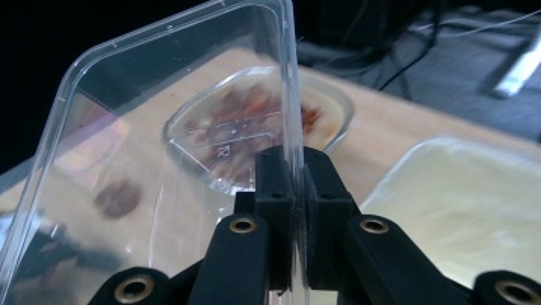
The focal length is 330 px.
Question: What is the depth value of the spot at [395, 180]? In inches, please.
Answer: 8.3

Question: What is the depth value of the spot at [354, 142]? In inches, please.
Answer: 16.9

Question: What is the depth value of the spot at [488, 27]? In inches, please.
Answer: 69.6

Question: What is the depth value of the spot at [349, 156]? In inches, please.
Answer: 16.3

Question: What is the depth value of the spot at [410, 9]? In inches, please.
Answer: 68.1

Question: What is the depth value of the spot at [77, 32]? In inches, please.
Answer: 35.5

